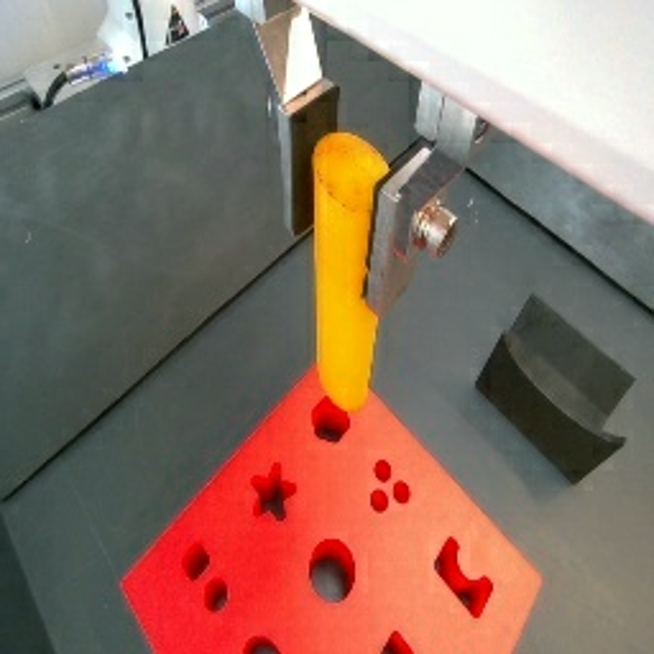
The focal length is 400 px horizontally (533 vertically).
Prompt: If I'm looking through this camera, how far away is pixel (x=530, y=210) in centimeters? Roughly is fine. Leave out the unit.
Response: 55

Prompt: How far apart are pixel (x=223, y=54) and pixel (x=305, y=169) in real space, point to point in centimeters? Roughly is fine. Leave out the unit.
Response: 34

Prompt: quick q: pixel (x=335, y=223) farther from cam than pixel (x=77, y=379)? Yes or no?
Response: no

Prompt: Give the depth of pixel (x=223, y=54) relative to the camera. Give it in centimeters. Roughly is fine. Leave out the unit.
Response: 43

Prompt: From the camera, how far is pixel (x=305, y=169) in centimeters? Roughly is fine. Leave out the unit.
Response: 15

